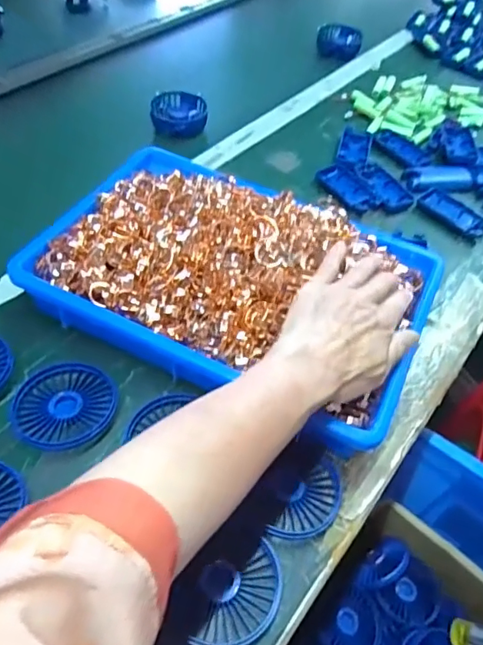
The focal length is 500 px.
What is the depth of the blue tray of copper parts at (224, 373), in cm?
48.7
